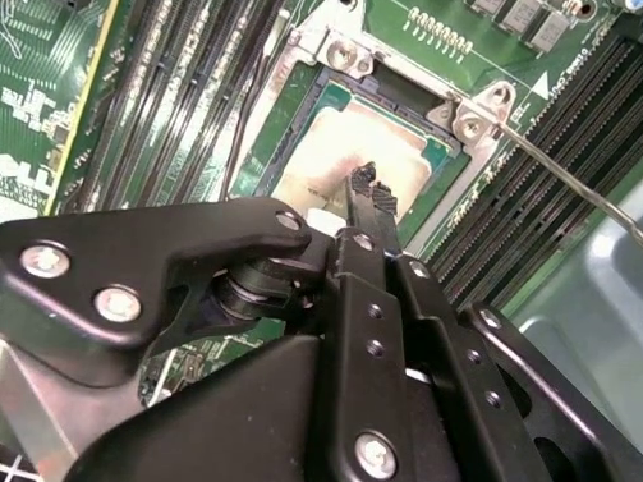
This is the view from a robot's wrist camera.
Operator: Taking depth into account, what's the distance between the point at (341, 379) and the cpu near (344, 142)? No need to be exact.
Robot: 0.10 m or so.
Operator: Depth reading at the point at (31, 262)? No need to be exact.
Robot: Roughly 0.07 m.
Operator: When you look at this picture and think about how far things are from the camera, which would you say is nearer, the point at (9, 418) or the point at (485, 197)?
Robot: Should be the point at (9, 418).
